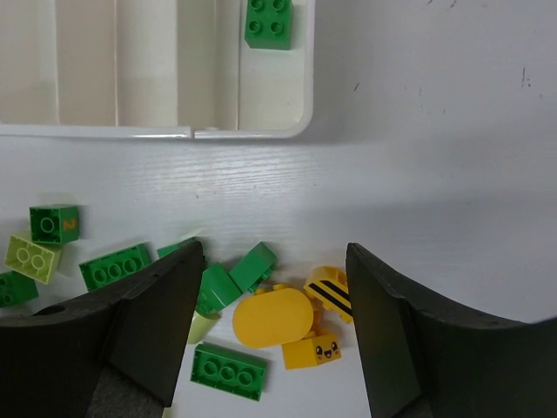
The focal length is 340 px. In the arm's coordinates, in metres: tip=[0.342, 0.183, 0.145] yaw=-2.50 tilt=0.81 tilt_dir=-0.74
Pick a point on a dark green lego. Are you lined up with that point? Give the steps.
Dark green lego: pixel (270, 16)
Where the gripper would land if lowered vertically: (311, 218)
Gap right in the image ≈ -0.028 m
Gap up in the image ≈ 0.148 m
Image right, in the arm's axes = (cos(yaw), sin(yaw)) = (cos(-2.50), sin(-2.50)) = (-0.801, -0.598)
Image up, in the arm's axes = (-sin(yaw), cos(yaw)) = (0.598, -0.801)
Move = gap right · image right + gap up · image up = -0.028 · (-0.801, -0.598) + 0.148 · (0.598, -0.801) = (0.111, -0.102) m
New position = tip + move = (0.342, 0.183) + (0.111, -0.102) = (0.453, 0.081) m
Distance to move = √(0.111² + (-0.102)²) = 0.151 m
Lined up (within 0.02 m)? 0.151 ≥ 0.02, so no
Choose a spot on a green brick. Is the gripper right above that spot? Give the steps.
Green brick: pixel (237, 374)
Where the gripper would land if lowered vertically: (311, 218)
Gap right in the image ≈ -0.063 m
Gap up in the image ≈ -0.136 m
Image right, in the arm's axes = (cos(yaw), sin(yaw)) = (cos(-2.50), sin(-2.50)) = (-0.801, -0.598)
Image up, in the arm's axes = (-sin(yaw), cos(yaw)) = (0.598, -0.801)
Move = gap right · image right + gap up · image up = -0.063 · (-0.801, -0.598) + (-0.136) · (0.598, -0.801) = (-0.031, 0.147) m
New position = tip + move = (0.342, 0.183) + (-0.031, 0.147) = (0.311, 0.330) m
Distance to move = √((-0.031)² + 0.147²) = 0.150 m
Lined up (within 0.02 m)? 0.150 ≥ 0.02, so no
